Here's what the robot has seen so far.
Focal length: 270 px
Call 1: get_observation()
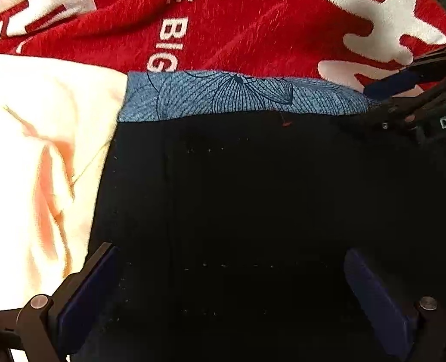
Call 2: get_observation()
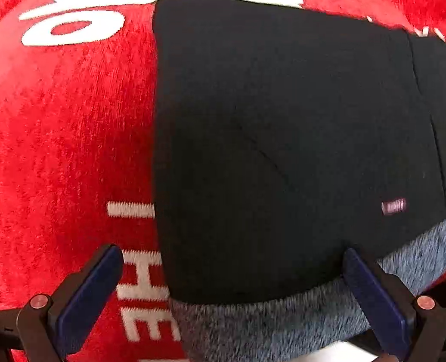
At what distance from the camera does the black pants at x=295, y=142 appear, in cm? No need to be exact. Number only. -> 12
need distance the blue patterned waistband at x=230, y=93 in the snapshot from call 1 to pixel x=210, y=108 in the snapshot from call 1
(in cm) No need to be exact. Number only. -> 2
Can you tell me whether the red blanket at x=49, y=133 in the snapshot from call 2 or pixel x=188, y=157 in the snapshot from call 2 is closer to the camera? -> pixel x=188, y=157 in the snapshot from call 2
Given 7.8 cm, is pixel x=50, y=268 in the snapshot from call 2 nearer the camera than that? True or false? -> false
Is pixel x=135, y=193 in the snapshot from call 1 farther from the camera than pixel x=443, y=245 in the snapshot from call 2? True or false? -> true
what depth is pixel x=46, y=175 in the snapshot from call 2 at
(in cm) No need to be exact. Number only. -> 15
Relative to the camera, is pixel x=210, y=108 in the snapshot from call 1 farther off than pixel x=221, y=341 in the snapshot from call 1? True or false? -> true
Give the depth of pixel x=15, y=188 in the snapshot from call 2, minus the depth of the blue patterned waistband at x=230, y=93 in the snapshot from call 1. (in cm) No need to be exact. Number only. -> -5
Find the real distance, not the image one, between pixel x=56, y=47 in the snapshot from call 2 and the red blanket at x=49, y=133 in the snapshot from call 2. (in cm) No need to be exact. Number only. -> 10
